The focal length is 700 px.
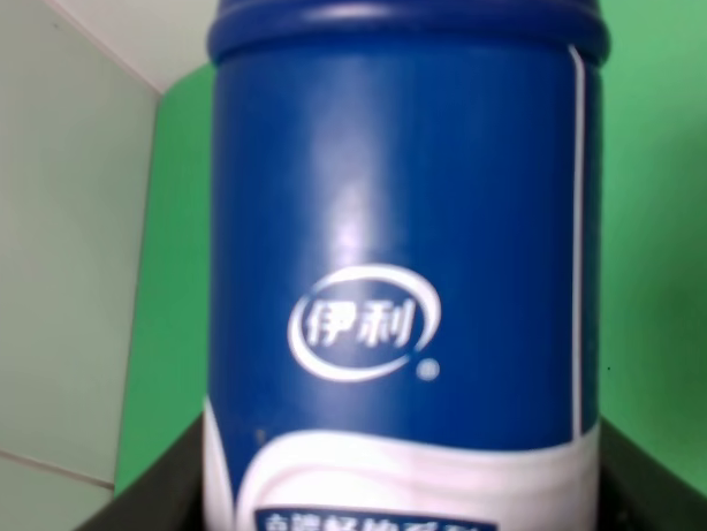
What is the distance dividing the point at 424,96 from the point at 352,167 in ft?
0.03

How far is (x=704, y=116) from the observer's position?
0.992ft

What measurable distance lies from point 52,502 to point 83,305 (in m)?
0.14

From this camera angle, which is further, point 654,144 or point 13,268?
point 13,268

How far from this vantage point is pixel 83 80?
59.4cm

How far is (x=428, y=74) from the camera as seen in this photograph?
2.84 inches

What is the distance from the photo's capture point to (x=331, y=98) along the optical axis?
0.07 metres

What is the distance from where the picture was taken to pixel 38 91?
0.55 m

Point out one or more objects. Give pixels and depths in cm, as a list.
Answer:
- can (405, 252): 7.3 cm

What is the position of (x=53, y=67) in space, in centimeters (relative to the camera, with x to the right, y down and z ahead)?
(-24.3, -16.0, 57.0)

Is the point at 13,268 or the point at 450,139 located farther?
the point at 13,268

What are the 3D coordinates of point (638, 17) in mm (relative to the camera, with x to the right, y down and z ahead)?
(138, -120, 343)

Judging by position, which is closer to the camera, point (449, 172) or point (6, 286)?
point (449, 172)

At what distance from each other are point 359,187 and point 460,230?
0.45 inches

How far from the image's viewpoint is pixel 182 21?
58.8 cm

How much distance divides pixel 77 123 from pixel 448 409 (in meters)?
0.57

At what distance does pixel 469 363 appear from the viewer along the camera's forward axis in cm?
7.4

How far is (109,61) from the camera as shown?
0.63m
